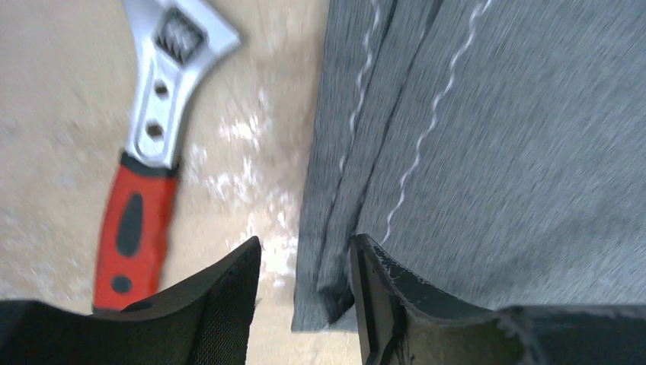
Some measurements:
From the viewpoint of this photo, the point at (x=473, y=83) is 174 millimeters away.
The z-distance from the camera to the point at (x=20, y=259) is 198 millimeters.
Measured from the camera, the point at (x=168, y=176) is 173 millimeters away.
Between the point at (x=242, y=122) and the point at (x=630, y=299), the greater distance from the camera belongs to the point at (x=630, y=299).
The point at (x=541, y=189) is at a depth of 197 millimeters.
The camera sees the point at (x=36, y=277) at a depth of 203 millimeters.
